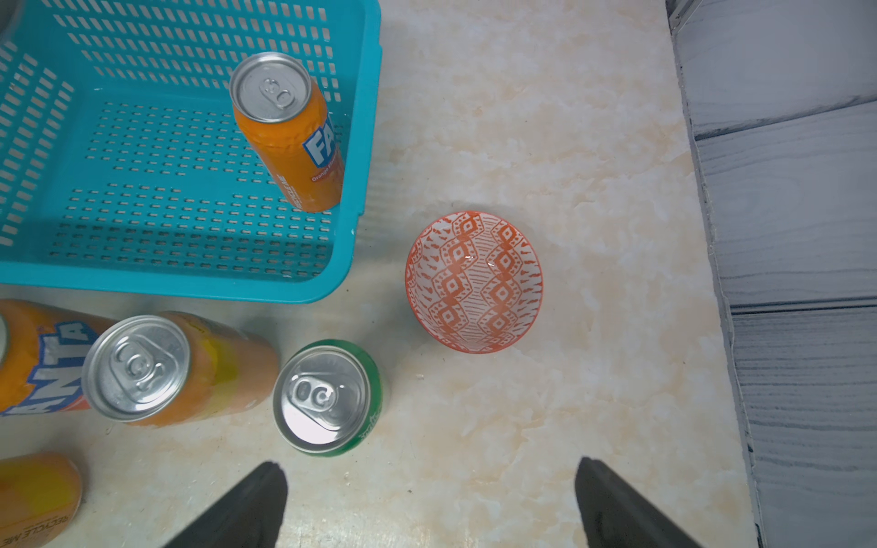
- Which half of the photo could you skip when looking for the orange can near (281, 111), right or left?
= right
- Using screen coordinates where y increases downward, is the dy needed to move a cursor from the green can near (330, 396) to the orange can near (281, 111) positive or negative?
= negative
- If the orange can near (281, 111) were moved to the opposite side of the gripper, would it then be to the left of the gripper from the camera's view?
= no
- Would pulling the turquoise basket near (144, 204) to the right bring it closer to the centre of the photo?
= yes
